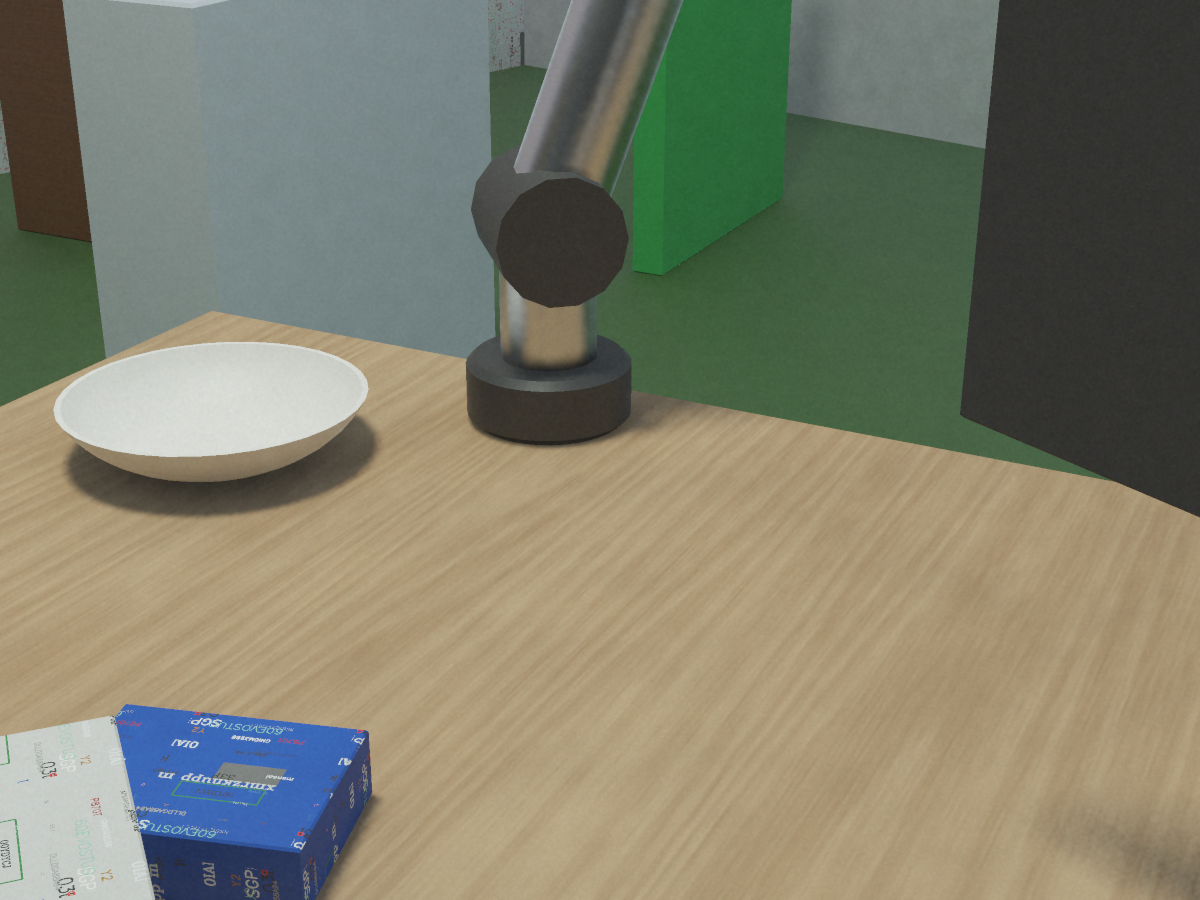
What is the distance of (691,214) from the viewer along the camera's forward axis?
132.62 inches

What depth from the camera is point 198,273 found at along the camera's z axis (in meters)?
1.807

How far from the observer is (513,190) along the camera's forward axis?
0.828 metres

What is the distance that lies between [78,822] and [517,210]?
43.8 cm

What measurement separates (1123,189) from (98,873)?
325mm

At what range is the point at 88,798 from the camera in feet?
1.510

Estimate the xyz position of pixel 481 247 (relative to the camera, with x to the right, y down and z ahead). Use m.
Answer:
(-0.159, -0.272, 2.285)

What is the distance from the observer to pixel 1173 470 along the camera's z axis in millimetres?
472

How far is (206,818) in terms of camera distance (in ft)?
1.753

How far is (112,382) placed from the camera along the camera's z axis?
0.883 meters

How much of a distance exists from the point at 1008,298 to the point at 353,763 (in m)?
0.260

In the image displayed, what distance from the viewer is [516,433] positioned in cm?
86.7

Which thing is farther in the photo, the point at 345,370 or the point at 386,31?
the point at 386,31

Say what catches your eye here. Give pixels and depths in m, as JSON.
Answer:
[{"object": "bowl", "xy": [212, 409], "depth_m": 0.899}]

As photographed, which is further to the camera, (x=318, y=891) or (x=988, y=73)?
(x=988, y=73)

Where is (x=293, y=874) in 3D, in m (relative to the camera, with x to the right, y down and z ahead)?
(-0.094, 0.131, 0.524)

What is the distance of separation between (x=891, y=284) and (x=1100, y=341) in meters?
2.822
